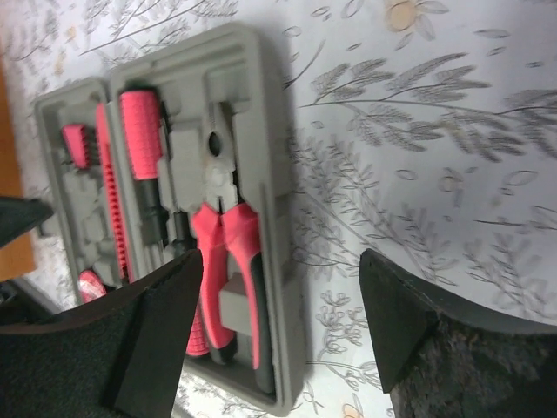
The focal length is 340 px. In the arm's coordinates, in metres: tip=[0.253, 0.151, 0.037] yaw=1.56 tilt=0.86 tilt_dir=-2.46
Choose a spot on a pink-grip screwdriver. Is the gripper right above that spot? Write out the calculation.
Pink-grip screwdriver: at (140, 104)
Going straight down, the gripper lands at: (318, 236)
Offset right in the image ~ -0.107 m
Offset up in the image ~ 0.069 m
Image right, in the arm's axes = (cos(yaw), sin(yaw)) = (cos(1.56), sin(1.56)) = (0.011, 1.000)
Image up, in the arm's axes = (-sin(yaw), cos(yaw)) = (-1.000, 0.011)
Move = offset right * image right + offset up * image up = -0.107 * (0.011, 1.000) + 0.069 * (-1.000, 0.011) = (-0.070, -0.106) m
Target = tip + move = (0.253, 0.151) + (-0.070, -0.106) = (0.183, 0.045) m
Length of the move = sqrt((-0.070)**2 + (-0.106)**2) = 0.127 m
Lined up (within 0.02 m)? 0.127 >= 0.02, so no
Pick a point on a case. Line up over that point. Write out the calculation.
Case: at (224, 64)
Going straight down, the gripper lands at: (318, 236)
Offset right in the image ~ -0.050 m
Offset up in the image ~ 0.086 m
Image right, in the arm's axes = (cos(yaw), sin(yaw)) = (cos(1.56), sin(1.56)) = (0.011, 1.000)
Image up, in the arm's axes = (-sin(yaw), cos(yaw)) = (-1.000, 0.011)
Move = offset right * image right + offset up * image up = -0.050 * (0.011, 1.000) + 0.086 * (-1.000, 0.011) = (-0.087, -0.049) m
Target = tip + move = (0.253, 0.151) + (-0.087, -0.049) = (0.166, 0.102) m
Length of the move = sqrt((-0.087)**2 + (-0.049)**2) = 0.100 m
Lined up already (within 0.02 m)? 0.100 >= 0.02, so no
